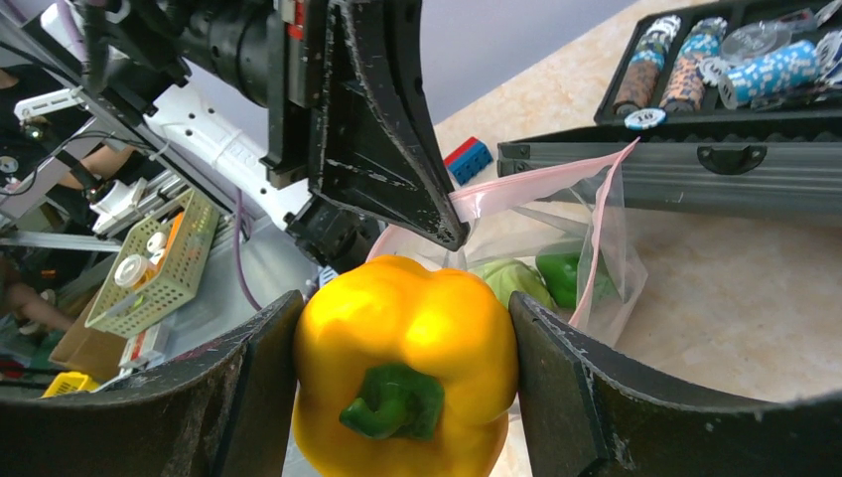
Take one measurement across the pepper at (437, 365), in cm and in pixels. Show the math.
Actual span ≈ 6.5 cm
Endpoints: (296, 365), (517, 365)
Span in the image = 517 - 296 = 221 px
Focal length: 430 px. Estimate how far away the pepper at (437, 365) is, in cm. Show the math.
Distance = focal length · actual span / span in the image = 430 · 6.5 / 221 = 12.6 cm
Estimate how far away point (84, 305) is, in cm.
283.0
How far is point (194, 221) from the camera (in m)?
0.926
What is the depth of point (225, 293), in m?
0.786
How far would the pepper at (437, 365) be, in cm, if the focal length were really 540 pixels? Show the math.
Distance = focal length · actual span / span in the image = 540 · 6.5 / 221 = 15.9 cm
